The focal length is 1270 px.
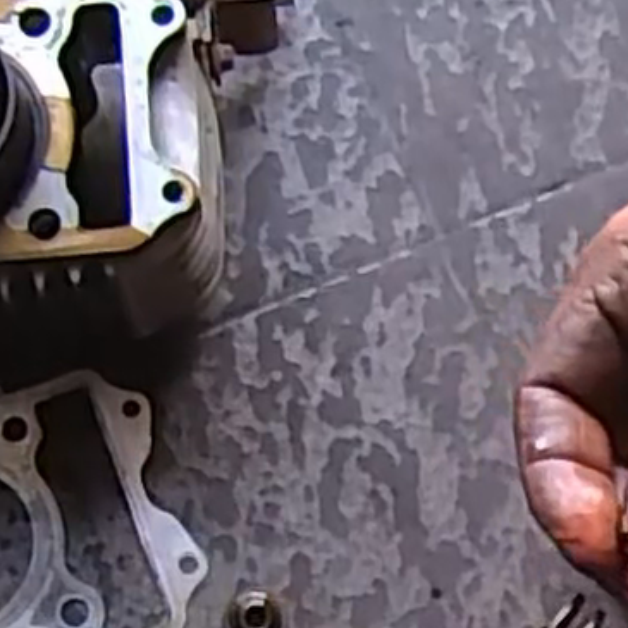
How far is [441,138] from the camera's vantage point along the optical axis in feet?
1.55

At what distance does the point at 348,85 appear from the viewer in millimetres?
478

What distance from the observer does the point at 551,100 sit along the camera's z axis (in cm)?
48.0

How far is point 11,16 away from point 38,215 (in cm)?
6.6

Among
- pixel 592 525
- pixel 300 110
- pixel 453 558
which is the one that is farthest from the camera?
pixel 300 110

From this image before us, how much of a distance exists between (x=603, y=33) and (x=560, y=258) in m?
0.09

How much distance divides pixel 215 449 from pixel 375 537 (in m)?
0.06

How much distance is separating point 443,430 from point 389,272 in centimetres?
6.0

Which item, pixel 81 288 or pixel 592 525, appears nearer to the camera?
pixel 592 525

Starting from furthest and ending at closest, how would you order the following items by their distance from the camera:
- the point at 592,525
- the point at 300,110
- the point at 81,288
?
the point at 300,110 → the point at 81,288 → the point at 592,525

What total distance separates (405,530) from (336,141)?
145mm

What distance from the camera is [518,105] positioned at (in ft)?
1.57

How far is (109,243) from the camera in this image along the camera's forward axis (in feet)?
1.24

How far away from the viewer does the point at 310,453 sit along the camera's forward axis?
43.3cm

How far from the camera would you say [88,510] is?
0.42 m

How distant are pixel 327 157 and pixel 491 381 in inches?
3.98

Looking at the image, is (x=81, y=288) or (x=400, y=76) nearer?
(x=81, y=288)

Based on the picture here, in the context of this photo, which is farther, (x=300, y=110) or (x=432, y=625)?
(x=300, y=110)

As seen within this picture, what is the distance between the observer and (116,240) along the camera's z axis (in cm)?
37.9

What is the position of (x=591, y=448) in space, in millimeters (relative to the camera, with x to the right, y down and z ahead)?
(61, 30, 280)

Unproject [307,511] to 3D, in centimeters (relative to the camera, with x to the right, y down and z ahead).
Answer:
(-0.2, 6.7, 42.7)

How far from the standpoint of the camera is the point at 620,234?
0.953 ft

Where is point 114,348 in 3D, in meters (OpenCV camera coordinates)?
(-0.070, 0.012, 0.438)
